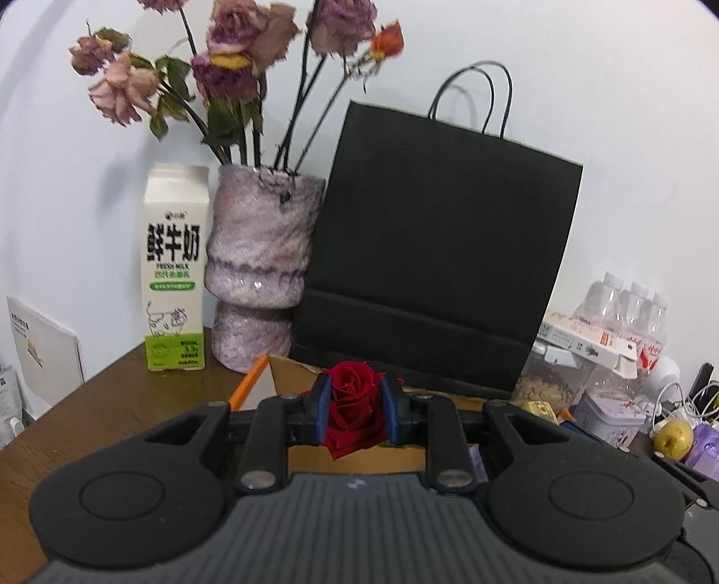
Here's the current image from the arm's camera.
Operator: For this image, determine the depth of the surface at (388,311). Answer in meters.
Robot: 0.349 m.
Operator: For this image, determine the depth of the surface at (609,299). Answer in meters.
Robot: 0.392 m.
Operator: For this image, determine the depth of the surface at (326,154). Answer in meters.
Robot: 0.419 m.
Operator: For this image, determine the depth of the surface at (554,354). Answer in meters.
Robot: 0.335 m.
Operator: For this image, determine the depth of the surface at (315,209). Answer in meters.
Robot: 0.351 m.
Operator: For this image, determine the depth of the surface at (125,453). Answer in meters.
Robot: 0.057 m.
